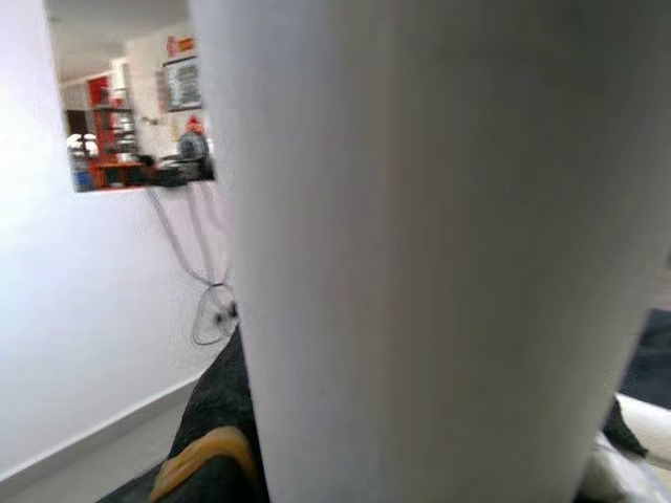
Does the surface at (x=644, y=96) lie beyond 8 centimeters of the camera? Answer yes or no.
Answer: No.
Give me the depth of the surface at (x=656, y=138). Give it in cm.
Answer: 4.3
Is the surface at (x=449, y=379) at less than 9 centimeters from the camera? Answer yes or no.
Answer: Yes.
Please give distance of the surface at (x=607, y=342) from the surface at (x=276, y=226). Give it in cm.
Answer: 4.4
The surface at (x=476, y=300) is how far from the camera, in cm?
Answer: 4.7
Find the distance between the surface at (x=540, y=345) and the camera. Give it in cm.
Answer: 4.9
